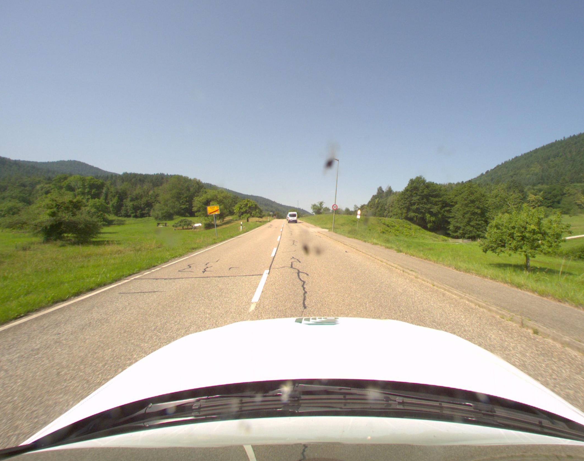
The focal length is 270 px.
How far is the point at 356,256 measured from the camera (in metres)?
10.3

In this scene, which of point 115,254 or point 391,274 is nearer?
point 391,274

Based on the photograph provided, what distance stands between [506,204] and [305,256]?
60.1 meters

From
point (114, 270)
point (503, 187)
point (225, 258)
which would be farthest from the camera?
point (503, 187)

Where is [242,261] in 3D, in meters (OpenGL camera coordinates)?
(-1.73, -1.08, -9.94)

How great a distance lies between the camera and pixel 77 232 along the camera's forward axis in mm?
47007

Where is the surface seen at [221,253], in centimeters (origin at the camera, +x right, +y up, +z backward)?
(-304, -100, -1230)

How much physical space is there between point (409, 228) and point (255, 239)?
2673 inches

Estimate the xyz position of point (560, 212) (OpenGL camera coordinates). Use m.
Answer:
(19.88, 1.28, -18.18)

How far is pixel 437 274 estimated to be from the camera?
6432 millimetres

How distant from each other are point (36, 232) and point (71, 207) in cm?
824

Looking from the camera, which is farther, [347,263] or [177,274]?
[347,263]

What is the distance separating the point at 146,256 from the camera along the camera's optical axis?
37.0ft

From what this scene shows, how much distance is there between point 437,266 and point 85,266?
1141 centimetres

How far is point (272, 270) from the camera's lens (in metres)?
8.11

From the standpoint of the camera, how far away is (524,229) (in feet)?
61.3

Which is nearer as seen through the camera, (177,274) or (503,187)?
(177,274)

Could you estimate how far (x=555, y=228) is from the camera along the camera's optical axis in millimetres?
17708

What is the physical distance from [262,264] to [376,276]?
387 cm

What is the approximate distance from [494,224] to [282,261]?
19.7m

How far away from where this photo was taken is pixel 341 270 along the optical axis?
7593 mm

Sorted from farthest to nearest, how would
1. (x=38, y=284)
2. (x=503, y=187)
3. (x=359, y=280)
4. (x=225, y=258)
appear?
(x=503, y=187) > (x=225, y=258) > (x=38, y=284) > (x=359, y=280)

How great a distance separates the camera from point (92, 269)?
9464mm
